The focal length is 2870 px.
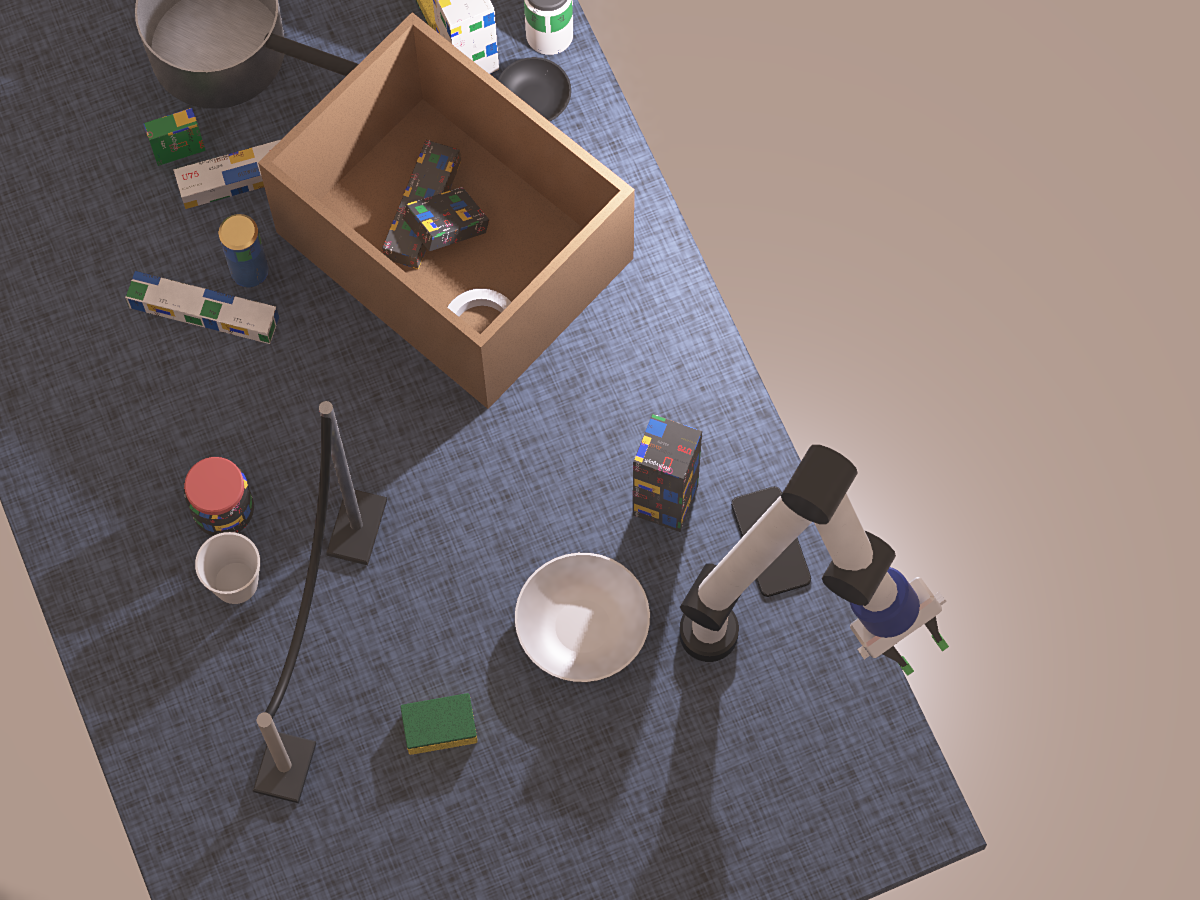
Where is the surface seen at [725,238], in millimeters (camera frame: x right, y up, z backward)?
(220, 370, -5028)

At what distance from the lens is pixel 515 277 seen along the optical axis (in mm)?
3982

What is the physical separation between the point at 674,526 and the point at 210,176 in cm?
81.8

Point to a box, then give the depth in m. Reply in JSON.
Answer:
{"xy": [202, 307], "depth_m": 3.931}

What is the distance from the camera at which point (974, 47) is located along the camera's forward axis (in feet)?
16.917

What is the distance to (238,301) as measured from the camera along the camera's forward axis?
12.906 feet

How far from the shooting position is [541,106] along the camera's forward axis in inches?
160.35

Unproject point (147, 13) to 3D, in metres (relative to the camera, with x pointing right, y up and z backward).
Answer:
(-0.640, 0.618, -4.066)

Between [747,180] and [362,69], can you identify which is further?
[747,180]

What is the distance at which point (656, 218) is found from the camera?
401.5 cm

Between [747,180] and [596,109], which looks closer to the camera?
[596,109]

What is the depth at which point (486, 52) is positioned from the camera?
4033mm

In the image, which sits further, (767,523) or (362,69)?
(362,69)

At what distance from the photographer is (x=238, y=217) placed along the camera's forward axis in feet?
12.703

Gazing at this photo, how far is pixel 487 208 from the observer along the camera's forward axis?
401.9 cm

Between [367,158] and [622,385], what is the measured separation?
496mm

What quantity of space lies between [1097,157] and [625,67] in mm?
853

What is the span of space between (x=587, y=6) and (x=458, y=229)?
1.353 metres
